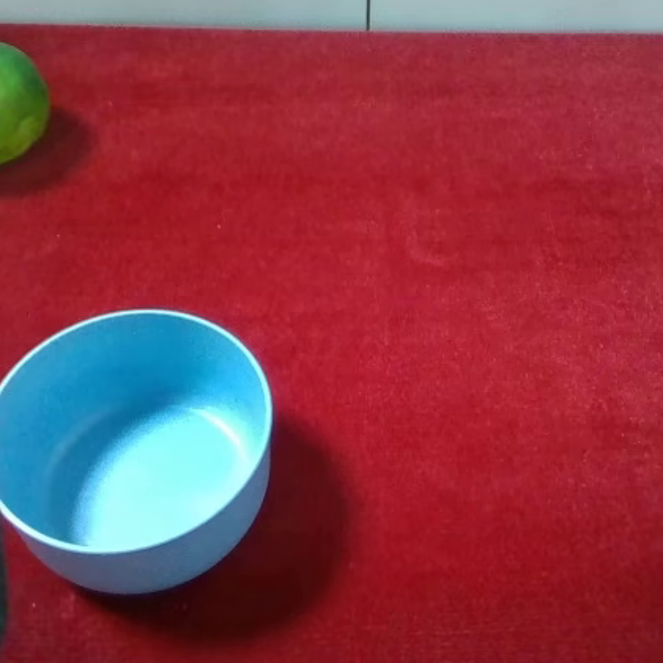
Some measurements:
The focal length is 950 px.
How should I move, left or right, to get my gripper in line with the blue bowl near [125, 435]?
left
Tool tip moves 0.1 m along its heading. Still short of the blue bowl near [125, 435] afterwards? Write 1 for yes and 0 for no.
1
